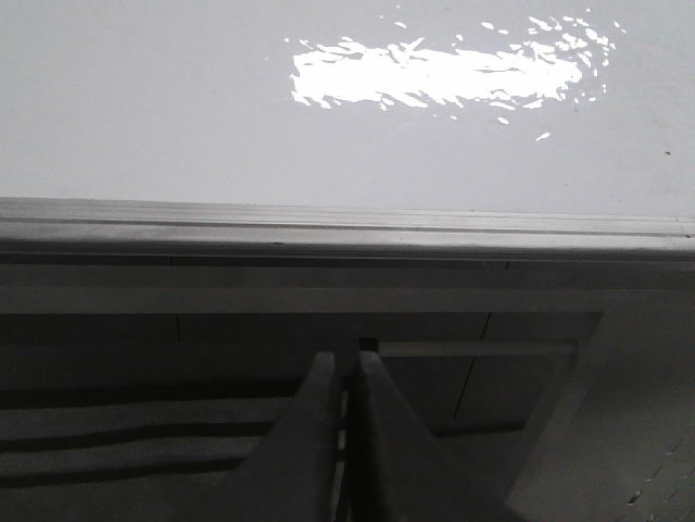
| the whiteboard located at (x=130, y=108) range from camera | 237 mm. |
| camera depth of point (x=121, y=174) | 231 mm. |
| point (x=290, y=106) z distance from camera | 249 mm. |
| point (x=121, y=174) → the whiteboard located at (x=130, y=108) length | 30 mm. |
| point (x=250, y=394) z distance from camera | 358 mm. |
